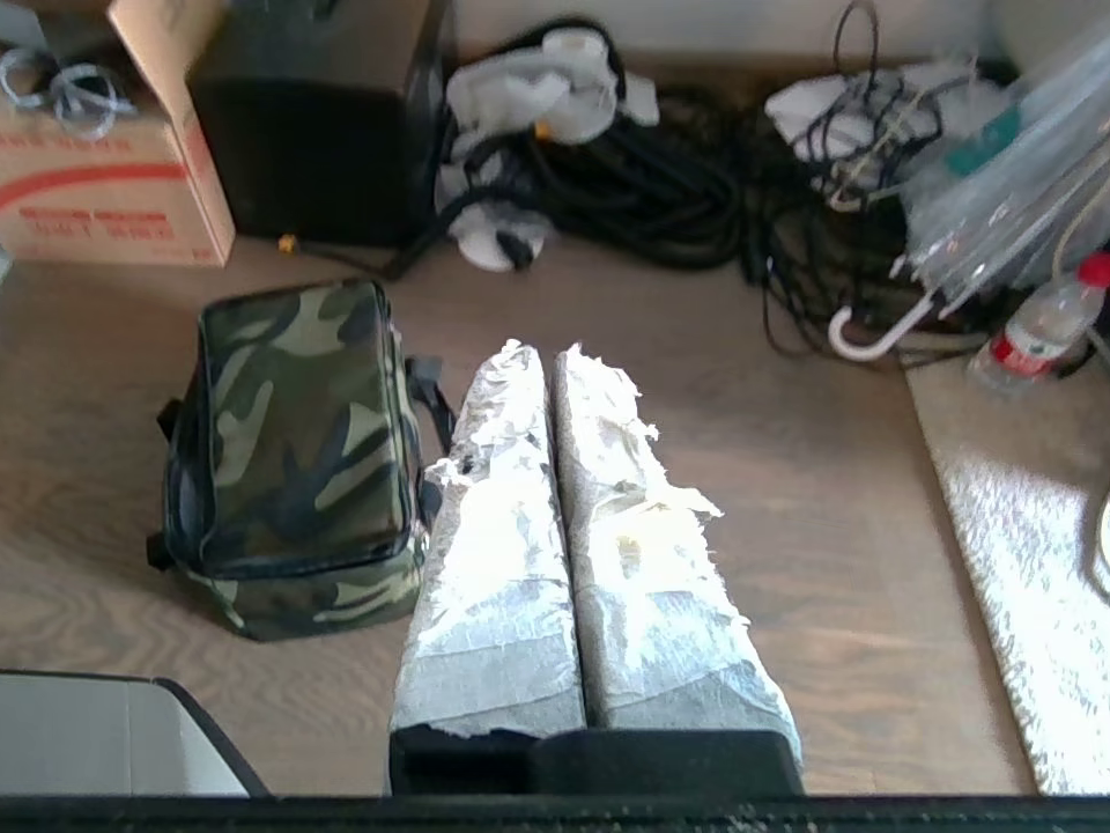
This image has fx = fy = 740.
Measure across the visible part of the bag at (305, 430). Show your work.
True size ≈ 35.1 cm
Edges: (287, 637), (319, 286)
Apparent size = √((319 - 287)² + (637 - 286)²) = 352 px
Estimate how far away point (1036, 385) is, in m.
0.90
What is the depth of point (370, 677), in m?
0.73
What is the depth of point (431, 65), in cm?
97.2
